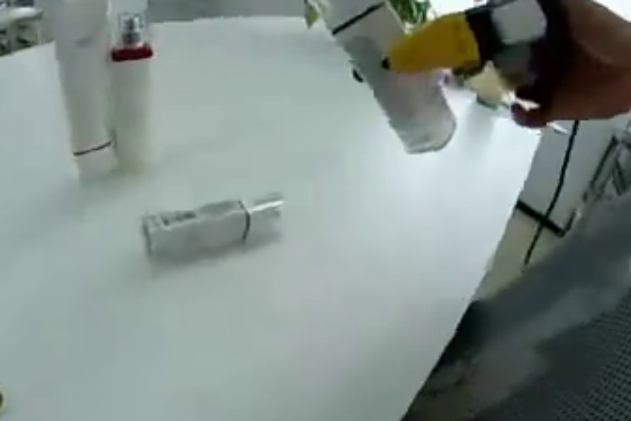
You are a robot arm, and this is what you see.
Prompt: To get the white tube out of the picture by the shortest sideways route, do I slide it left or right?
Response: left

Prompt: If the small bottle at (211, 226) were spun around to face directly toward the white tube, which side of the picture would it be facing, right or left?
Response: left

